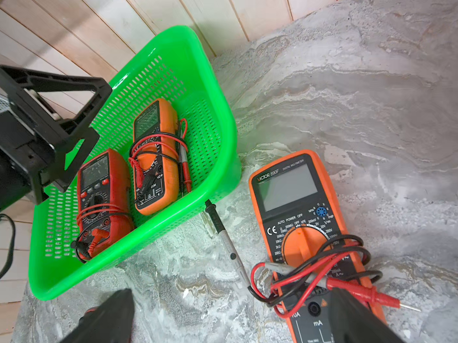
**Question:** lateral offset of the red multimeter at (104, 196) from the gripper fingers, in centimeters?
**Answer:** Left by 19.8cm

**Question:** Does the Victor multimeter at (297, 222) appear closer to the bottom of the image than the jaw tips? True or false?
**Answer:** False

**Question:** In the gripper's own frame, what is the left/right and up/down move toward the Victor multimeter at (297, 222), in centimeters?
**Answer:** Right by 6.1cm; down by 4.1cm

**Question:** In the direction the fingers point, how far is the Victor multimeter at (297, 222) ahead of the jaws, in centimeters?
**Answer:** 10.9cm

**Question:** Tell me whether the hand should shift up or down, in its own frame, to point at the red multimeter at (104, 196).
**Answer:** Down

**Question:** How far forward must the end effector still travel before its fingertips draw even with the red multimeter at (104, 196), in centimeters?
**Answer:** 22.3cm

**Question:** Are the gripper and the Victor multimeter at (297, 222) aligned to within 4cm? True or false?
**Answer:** False

